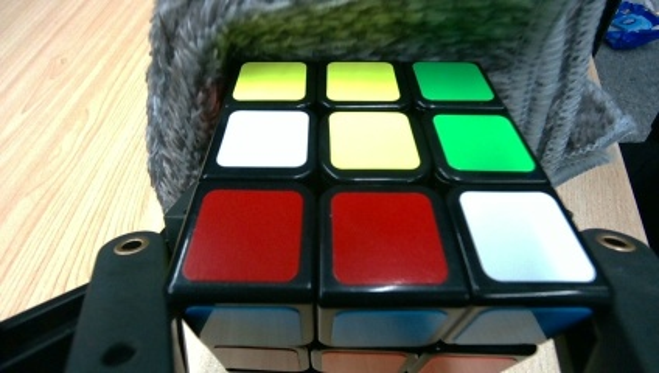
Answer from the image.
(1) What's the distance to the cloth at pixel [544, 86] from the camera position? No need to be exact. Say it as you would aloud.
Solution: ten centimetres
(2) Is the camera closer to point [286, 227] than to point [286, 56]? (Y/N)
Solution: Y
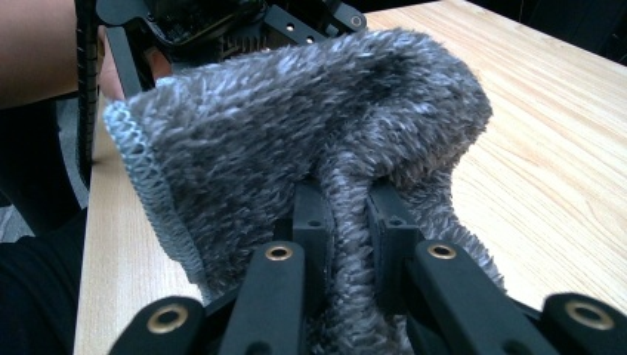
(3) What's the distance to the grey cloth at pixel [309, 126] from the camera position? No need to be exact. Say it as you would aloud.
Solution: nine centimetres
(4) Is the camera closer to point [509, 181] than to point [150, 48]? (Y/N)
Solution: N
